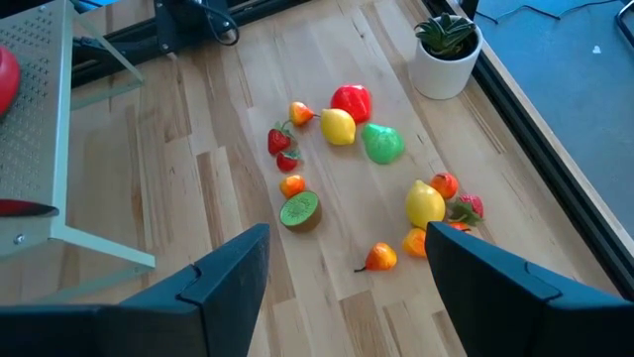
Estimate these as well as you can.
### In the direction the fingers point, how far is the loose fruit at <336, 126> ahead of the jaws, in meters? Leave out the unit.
0.308

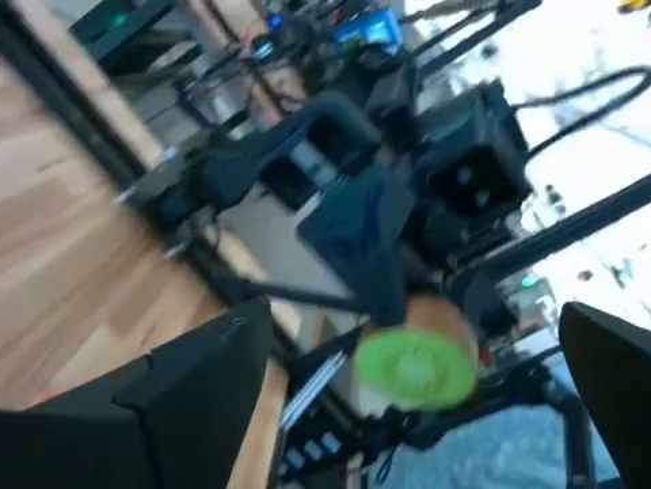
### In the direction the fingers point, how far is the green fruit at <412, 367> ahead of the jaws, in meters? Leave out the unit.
0.055

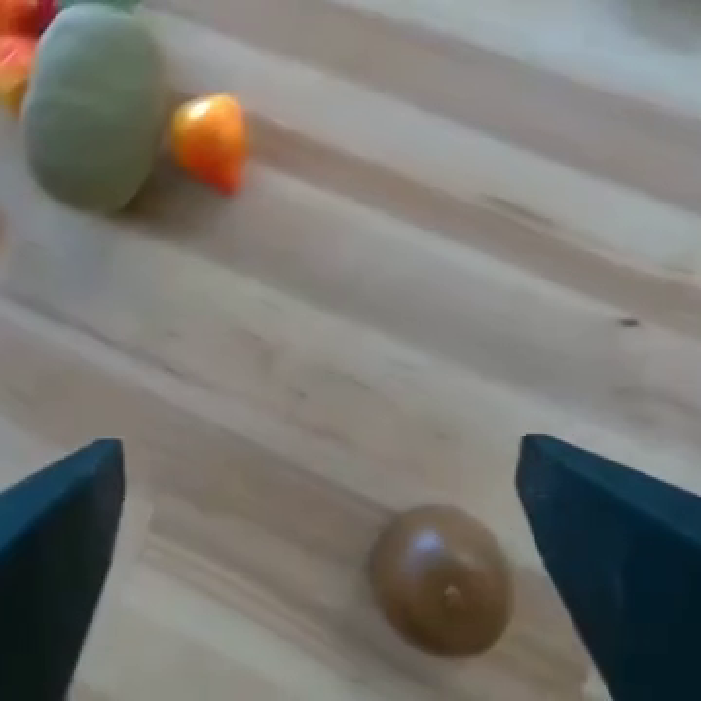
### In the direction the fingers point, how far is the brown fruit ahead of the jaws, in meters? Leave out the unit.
0.069

